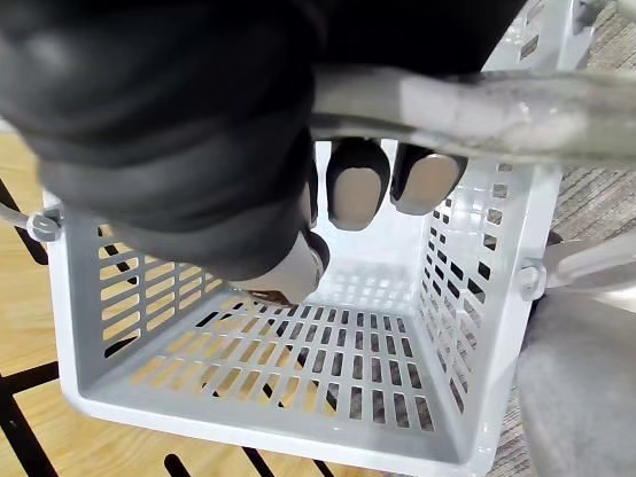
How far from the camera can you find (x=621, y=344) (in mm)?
118

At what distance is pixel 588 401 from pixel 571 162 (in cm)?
8.2

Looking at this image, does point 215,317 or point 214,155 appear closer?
point 214,155

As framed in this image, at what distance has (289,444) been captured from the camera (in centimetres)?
21.6

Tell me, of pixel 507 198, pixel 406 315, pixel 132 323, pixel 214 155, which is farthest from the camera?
pixel 406 315

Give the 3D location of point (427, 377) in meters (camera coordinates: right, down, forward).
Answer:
(0.087, 0.111, 0.279)

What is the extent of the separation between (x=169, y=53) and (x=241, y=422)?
23.4 cm

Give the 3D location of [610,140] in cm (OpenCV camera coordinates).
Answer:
(5.1, -1.7, 6.3)

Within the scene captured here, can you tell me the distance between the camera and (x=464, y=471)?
199 millimetres

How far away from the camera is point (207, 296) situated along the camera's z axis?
1.142ft

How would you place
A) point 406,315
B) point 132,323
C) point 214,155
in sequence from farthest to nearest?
point 406,315 → point 132,323 → point 214,155

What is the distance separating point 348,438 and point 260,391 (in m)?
0.07

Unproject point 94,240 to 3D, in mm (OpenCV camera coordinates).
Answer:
(-146, 1, 220)

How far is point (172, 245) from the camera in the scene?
0.06m

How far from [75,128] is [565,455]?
14.6 cm

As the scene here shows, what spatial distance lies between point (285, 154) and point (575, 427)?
120mm

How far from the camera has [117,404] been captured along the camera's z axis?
22.5 cm

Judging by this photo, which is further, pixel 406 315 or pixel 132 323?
pixel 406 315

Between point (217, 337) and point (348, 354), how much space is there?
116mm

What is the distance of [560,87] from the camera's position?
6.3 cm

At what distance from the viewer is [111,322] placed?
0.788 feet

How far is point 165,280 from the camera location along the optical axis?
28.7 centimetres
